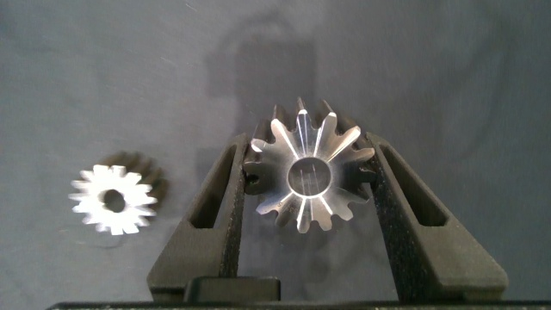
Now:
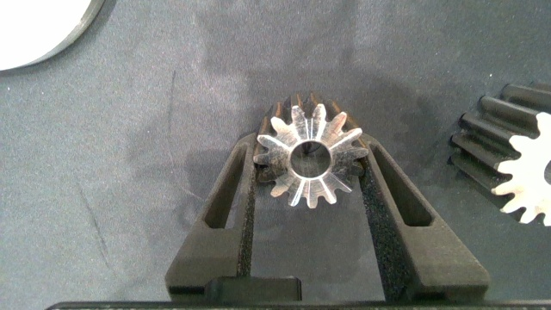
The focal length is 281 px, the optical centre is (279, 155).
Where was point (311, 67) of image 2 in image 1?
[134, 138]
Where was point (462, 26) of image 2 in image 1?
[221, 89]
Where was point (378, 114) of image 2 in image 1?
[191, 157]
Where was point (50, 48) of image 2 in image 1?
out of view
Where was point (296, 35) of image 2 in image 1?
[116, 120]
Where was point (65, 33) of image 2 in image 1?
out of view
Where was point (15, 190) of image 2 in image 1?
out of view
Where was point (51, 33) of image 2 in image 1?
out of view
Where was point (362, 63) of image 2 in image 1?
[166, 127]
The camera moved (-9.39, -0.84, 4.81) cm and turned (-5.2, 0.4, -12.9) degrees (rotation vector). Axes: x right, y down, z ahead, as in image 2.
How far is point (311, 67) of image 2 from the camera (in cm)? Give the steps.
Same point in image 1: (134, 138)
Lens distortion: small
Without the rotation = (134, 138) rotated by (5.2, -0.4, 12.9) degrees = (140, 79)
Shift in x = 140 - 311 = -171 px
Pixels from centre = 140 - 279 = -139 px
Depth = (focal length × move right - pixels from centre × move ahead) / shift = (281 × (-9.39) - (-139) × 4.81) / (-171) = (-2638.59 - (-668.59)) / (-171) = -1970 / (-171) = 11.5 cm
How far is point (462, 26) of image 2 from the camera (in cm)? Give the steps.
Same point in image 1: (221, 89)
Lens distortion: small
Without the rotation = (221, 89) rotated by (5.2, -0.4, 12.9) degrees = (237, 50)
Shift in x = 237 - 462 = -225 px
Pixels from centre = 237 - 279 = -42 px
Depth = (focal length × move right - pixels from centre × move ahead) / shift = (281 × (-9.39) - (-42) × 4.81) / (-225) = (-2638.59 - (-202.02)) / (-225) = -2436.57 / (-225) = 10.8 cm
